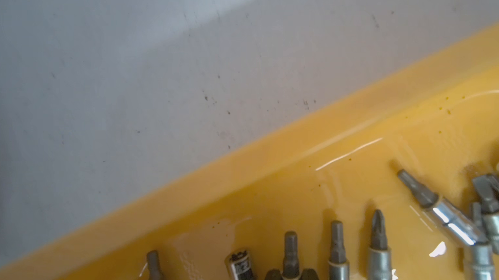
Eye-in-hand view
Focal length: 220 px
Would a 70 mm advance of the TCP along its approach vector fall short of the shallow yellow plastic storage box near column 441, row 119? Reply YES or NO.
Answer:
NO
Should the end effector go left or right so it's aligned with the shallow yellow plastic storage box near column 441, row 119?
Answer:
right
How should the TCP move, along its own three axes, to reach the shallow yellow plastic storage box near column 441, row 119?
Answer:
79 mm to the right; 52 mm up; 34 mm forward
